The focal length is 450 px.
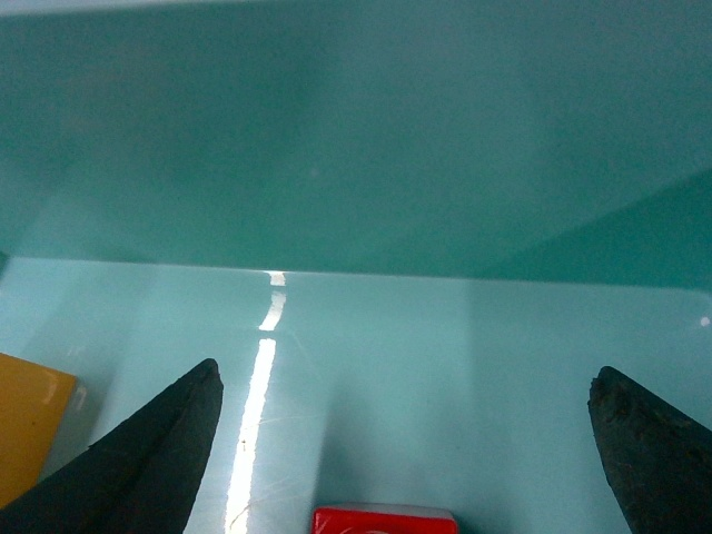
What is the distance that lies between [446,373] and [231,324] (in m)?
0.08

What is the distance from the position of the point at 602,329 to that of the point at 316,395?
0.09 m

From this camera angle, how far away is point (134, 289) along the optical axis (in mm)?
176

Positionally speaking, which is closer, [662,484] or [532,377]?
[662,484]

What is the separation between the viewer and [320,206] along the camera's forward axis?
5.03 inches

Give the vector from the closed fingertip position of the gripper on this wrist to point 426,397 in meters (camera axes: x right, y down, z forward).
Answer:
(0.011, 0.015, 0.039)

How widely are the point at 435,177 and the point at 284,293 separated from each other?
0.08 meters

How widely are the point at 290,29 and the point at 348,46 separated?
0.43 inches

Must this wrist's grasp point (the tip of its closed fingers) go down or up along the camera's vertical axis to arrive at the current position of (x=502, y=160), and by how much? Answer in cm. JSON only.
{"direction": "up", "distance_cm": 5.0}

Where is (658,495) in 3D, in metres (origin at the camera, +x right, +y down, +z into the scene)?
(0.052, 0.039, 0.079)

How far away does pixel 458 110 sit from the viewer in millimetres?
92

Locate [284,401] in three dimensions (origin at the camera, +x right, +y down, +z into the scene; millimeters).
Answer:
(-26, 41, 147)

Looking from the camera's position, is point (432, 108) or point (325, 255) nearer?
point (432, 108)

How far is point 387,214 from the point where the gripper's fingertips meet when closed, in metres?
0.05

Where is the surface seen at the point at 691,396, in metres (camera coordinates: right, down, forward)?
(0.096, 0.035, 0.130)

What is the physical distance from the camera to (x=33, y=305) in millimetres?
181

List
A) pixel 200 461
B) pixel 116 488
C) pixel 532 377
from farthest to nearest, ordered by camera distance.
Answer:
pixel 532 377
pixel 200 461
pixel 116 488

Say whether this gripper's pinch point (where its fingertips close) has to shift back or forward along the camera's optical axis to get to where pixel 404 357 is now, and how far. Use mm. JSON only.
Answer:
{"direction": "forward", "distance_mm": 46}

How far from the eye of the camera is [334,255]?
0.15 meters

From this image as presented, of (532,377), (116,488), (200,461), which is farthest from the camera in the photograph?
(532,377)

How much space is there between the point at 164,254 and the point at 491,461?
13.6 centimetres

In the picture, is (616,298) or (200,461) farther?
(616,298)

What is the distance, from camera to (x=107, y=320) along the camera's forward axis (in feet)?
0.56

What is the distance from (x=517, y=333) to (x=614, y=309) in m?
0.03

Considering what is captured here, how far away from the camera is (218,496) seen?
13.7 centimetres

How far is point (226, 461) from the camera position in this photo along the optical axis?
0.463 ft

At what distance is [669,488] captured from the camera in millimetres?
77
